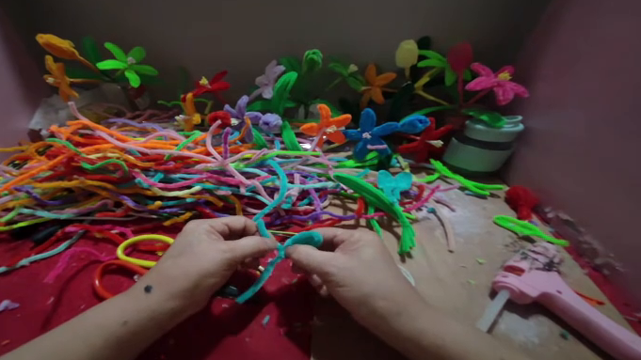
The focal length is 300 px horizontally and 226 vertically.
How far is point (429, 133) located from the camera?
465 millimetres

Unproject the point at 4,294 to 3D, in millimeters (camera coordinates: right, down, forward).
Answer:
(-290, 141, 228)

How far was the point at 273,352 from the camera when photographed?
0.226 m

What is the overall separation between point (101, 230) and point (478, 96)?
54.4 cm

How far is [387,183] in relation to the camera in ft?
1.289

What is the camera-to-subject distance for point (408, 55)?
444 mm

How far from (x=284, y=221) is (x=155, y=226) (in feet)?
0.493

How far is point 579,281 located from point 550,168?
6.68 inches

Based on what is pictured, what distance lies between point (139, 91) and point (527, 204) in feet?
2.047

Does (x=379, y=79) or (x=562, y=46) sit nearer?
(x=562, y=46)

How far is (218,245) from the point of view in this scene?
0.207 meters

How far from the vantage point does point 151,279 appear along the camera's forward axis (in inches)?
7.21

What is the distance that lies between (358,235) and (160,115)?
458 millimetres

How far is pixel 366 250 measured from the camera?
0.228 metres

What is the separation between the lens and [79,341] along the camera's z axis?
0.505ft

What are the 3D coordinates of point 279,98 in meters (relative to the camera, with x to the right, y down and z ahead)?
(-0.064, -0.160, 0.438)

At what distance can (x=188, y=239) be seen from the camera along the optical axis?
0.683ft

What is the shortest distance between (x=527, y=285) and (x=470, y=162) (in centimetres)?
23.8

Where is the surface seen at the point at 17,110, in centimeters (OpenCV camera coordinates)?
(-48.7, -15.0, 40.2)

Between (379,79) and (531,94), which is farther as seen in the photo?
(379,79)
